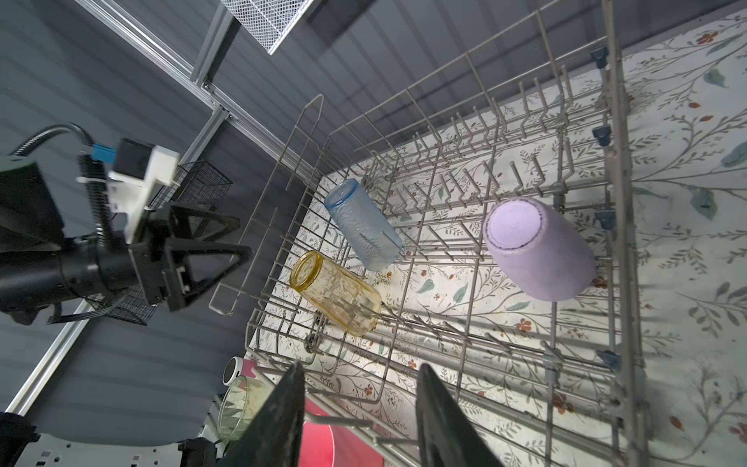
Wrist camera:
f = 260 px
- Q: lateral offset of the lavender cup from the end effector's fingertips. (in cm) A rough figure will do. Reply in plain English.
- From here, 15 cm right.
